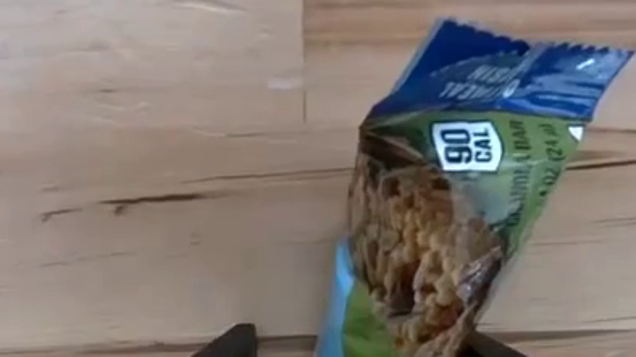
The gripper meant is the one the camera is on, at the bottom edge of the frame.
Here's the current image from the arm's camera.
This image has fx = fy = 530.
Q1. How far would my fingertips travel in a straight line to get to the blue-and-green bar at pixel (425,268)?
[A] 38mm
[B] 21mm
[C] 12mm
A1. A

